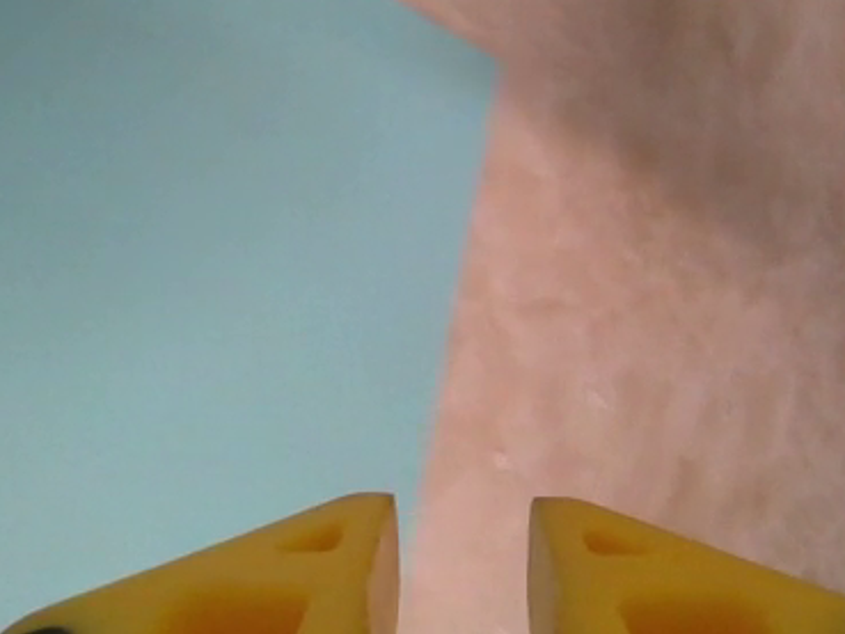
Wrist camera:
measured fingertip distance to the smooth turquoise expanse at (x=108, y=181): 10.1 centimeters
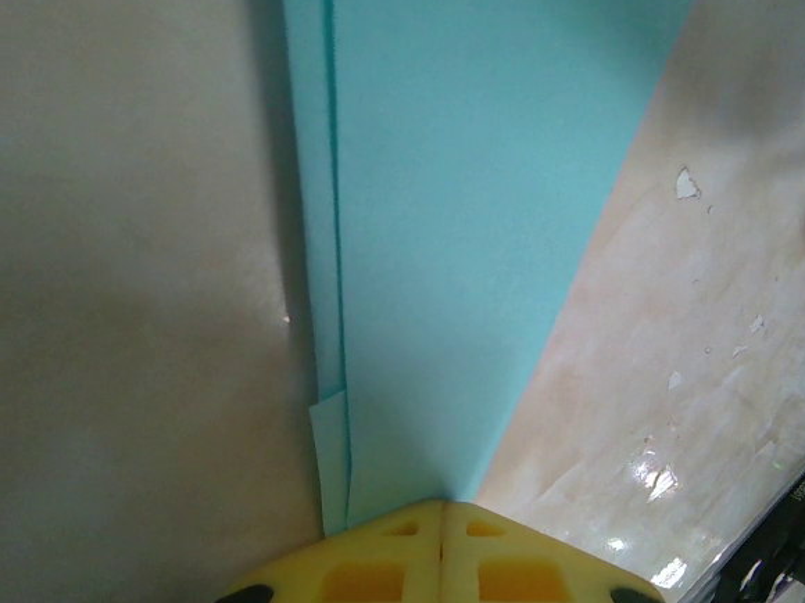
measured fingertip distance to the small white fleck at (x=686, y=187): 8.0 centimeters
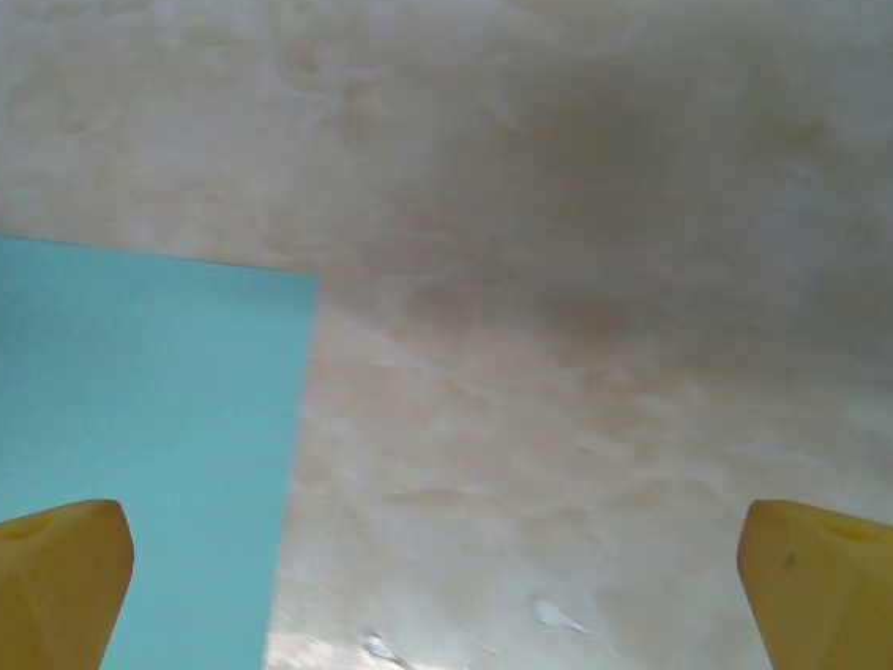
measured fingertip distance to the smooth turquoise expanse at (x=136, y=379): 15.0 centimeters
